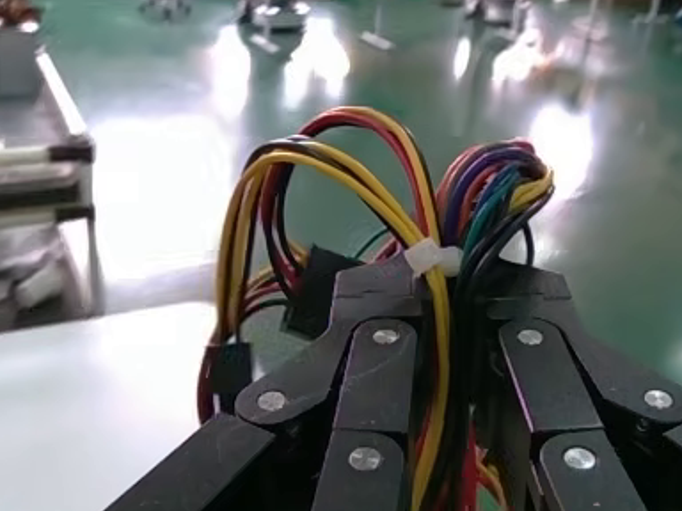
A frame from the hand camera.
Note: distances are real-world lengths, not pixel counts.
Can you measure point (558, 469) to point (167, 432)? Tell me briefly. I get 95.0 cm.
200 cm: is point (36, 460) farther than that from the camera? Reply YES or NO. NO
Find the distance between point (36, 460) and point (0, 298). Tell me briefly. ~95.2 cm
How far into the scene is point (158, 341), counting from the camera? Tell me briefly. The camera is 115.2 cm from point (158, 341).
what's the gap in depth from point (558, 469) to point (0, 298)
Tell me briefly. Roughly 169.9 cm.
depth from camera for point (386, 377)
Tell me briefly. Around 10.6 cm.
